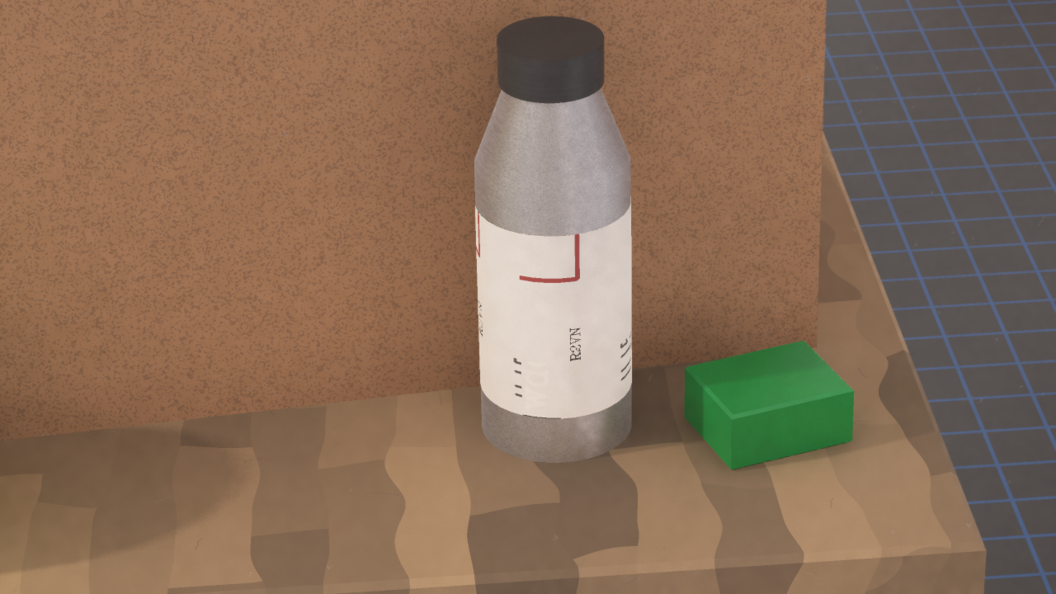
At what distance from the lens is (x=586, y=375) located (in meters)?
0.933

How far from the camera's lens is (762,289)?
0.988 m

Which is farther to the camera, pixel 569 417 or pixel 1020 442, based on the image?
pixel 1020 442

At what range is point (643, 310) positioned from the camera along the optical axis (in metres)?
0.984

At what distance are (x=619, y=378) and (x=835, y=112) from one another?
94.49 inches

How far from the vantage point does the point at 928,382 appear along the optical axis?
2.838 m

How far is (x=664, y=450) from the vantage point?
0.950 m

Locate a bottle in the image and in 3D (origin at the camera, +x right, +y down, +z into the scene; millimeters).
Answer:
(553, 249), at (7, -13, 912)

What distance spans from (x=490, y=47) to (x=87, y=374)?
0.154 meters

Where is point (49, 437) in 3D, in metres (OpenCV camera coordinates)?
(-0.142, 0.042, 0.963)

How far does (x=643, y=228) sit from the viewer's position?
970 mm

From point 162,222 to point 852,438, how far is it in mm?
211

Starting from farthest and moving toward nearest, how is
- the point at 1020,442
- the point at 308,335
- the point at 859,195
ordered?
the point at 859,195, the point at 1020,442, the point at 308,335

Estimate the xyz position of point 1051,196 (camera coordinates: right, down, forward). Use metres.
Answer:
(0.507, -0.097, 3.143)

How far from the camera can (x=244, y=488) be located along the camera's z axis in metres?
0.936

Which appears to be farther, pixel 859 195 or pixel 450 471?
pixel 859 195

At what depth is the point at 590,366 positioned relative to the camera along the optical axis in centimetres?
93.3

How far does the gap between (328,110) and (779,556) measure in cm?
18.1
